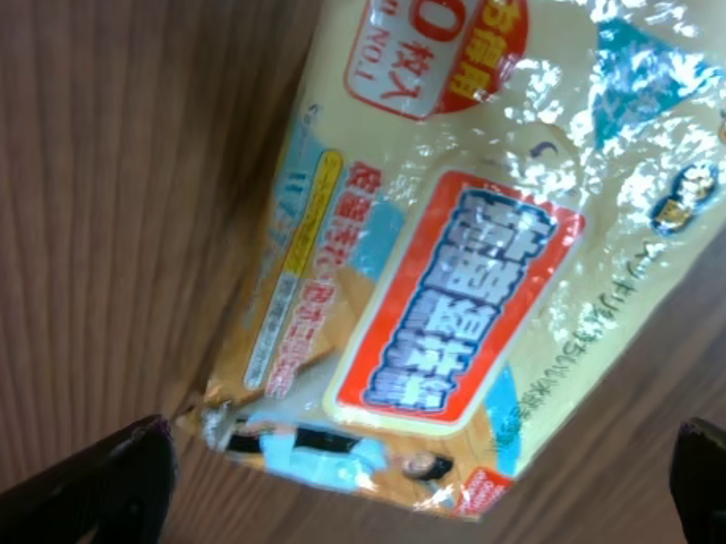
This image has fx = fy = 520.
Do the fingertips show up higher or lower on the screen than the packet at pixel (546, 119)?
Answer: Lower.
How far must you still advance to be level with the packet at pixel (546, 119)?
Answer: 4.7 centimetres.
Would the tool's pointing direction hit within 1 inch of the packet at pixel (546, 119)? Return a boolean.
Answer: False
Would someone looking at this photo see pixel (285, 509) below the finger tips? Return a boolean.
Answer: True.
